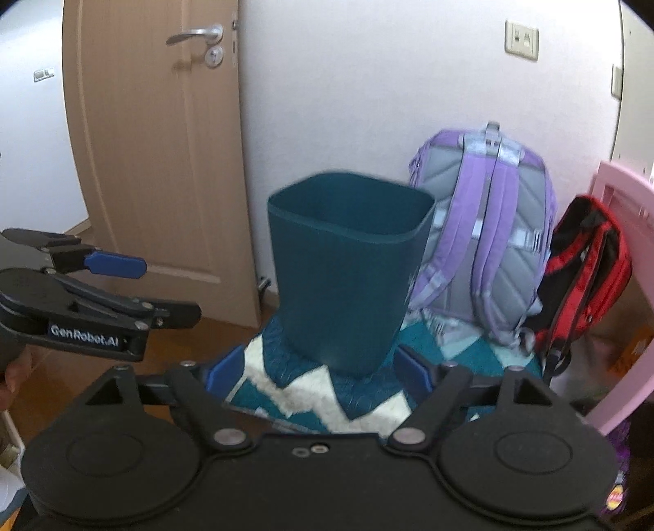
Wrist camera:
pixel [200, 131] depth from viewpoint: 71.7 cm
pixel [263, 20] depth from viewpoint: 61.1 cm
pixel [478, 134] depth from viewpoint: 54.0 cm
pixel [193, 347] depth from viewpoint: 104.3 cm
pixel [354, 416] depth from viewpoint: 49.2 cm
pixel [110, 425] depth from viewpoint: 5.1 cm
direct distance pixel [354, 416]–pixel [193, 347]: 76.7 cm
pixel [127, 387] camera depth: 7.1 cm
